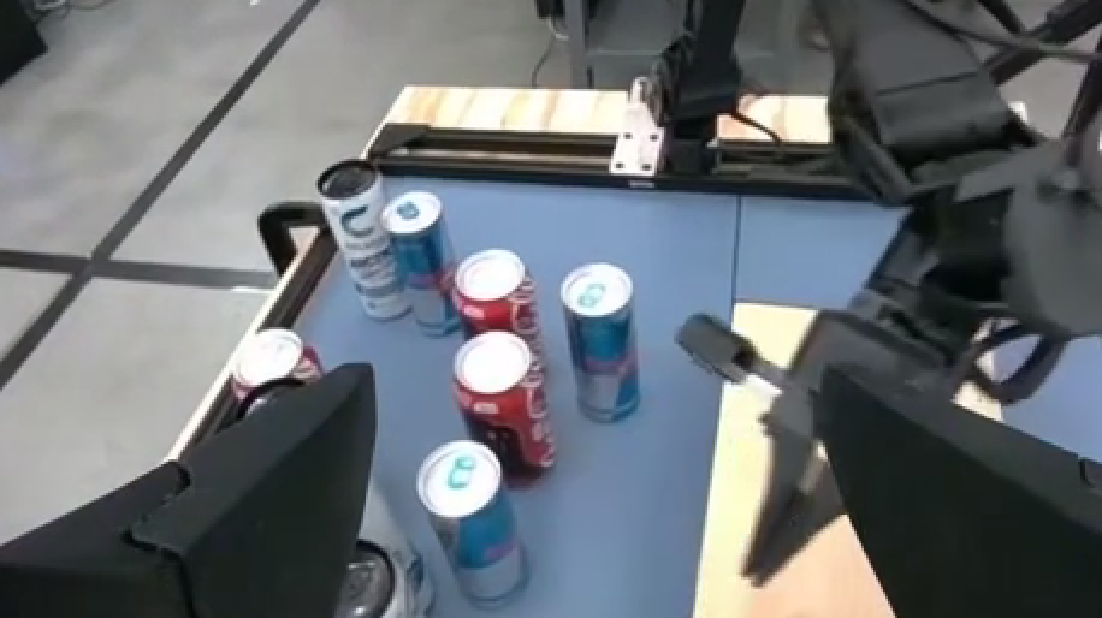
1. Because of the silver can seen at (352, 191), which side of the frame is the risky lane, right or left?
left
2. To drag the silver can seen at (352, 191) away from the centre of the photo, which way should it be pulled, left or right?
left
